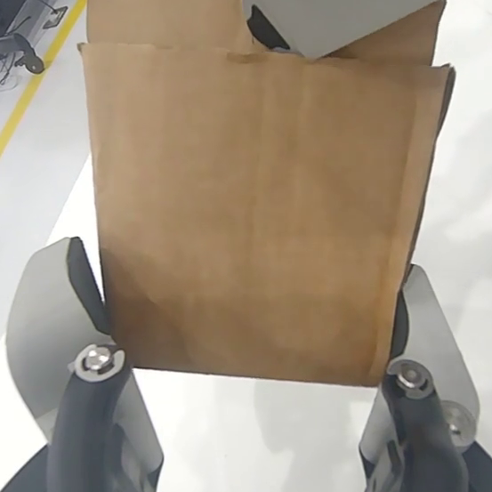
<question>What would you say the width of the cardboard at column 259, row 185 is, in cm? Return JSON.</question>
<answer>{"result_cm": 8.0}</answer>
